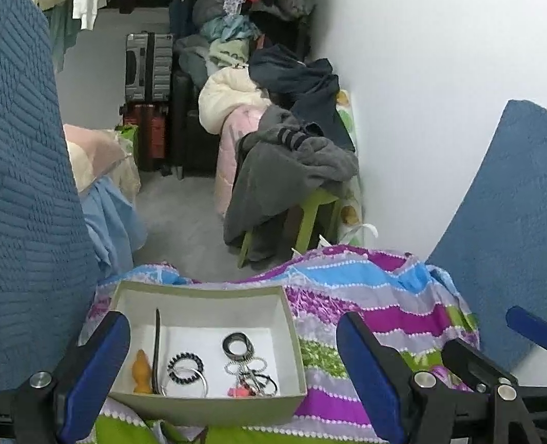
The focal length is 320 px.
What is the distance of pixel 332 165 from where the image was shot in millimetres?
932

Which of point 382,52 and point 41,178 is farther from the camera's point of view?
point 382,52

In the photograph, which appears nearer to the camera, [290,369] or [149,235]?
[290,369]

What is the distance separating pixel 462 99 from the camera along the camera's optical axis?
0.65m

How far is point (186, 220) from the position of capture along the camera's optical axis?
4.853ft

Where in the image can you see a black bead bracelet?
(184, 367)

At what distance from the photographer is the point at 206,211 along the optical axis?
5.164ft

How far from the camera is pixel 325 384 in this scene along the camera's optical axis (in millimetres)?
429

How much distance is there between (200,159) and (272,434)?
1.60 metres

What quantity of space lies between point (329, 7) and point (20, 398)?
1.80 metres

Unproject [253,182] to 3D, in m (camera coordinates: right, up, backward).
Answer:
(-0.064, 0.132, -1.043)

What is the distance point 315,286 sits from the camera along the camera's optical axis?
59.7cm

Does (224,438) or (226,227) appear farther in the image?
(226,227)

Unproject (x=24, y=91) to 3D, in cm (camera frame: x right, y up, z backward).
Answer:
(-27.4, 15.3, -25.1)

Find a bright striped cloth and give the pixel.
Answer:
(368,321)

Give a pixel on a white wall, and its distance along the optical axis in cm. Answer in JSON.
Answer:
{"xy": [445, 39], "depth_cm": 67.3}

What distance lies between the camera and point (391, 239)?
987mm

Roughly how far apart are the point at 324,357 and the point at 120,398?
1.068 feet

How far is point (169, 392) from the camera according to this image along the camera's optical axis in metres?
0.39

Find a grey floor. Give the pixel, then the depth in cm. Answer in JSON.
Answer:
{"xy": [178, 219], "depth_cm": 147.6}

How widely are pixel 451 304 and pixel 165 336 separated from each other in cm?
56.7

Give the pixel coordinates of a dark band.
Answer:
(238, 344)

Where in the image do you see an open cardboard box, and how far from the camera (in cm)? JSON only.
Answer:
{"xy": [203, 403], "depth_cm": 30.0}
